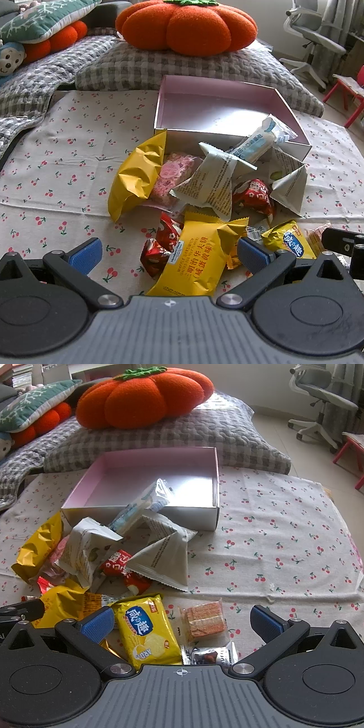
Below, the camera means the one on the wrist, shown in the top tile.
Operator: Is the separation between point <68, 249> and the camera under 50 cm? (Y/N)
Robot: Y.
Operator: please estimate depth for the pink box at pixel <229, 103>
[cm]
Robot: It's roughly 42.1 cm from the lens.
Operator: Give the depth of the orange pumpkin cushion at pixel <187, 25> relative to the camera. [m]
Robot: Around 0.344 m.
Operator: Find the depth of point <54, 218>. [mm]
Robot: It's about 236 mm away.
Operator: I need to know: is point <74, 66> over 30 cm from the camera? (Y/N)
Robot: Y.
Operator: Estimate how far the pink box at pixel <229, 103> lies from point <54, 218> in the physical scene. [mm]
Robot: My estimate is 395 mm.
